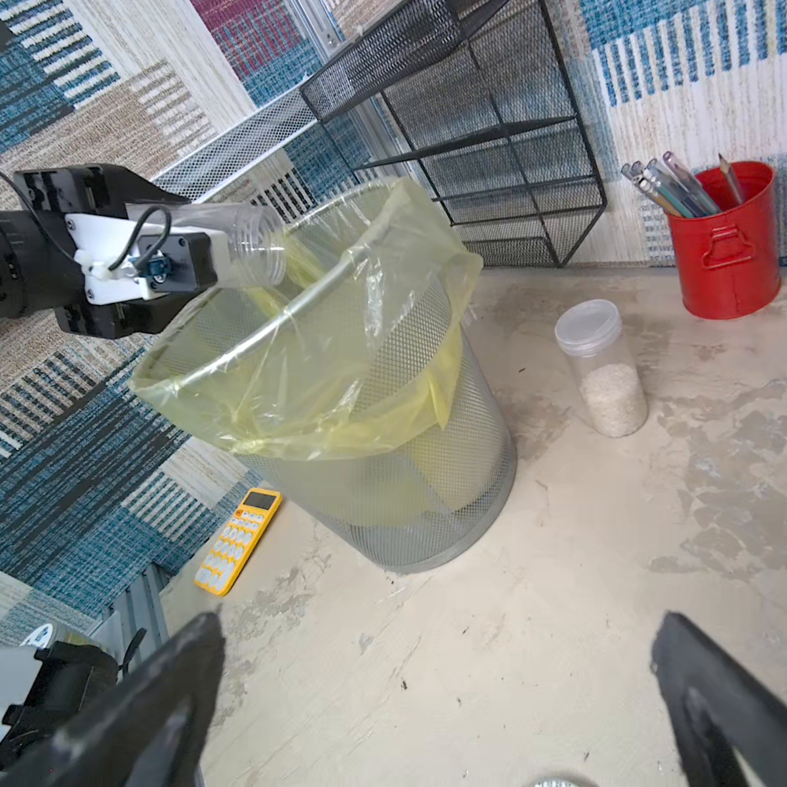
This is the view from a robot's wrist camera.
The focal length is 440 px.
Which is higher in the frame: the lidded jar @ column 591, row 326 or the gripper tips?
the lidded jar @ column 591, row 326
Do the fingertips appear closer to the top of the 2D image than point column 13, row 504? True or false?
false
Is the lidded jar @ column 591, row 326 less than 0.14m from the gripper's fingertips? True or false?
false
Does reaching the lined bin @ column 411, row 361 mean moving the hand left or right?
left
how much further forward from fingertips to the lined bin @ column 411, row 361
231mm
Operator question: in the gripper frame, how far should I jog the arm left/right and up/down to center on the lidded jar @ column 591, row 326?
right by 126mm and down by 37mm
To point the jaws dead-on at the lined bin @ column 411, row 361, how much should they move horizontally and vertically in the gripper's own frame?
left by 24mm and down by 37mm
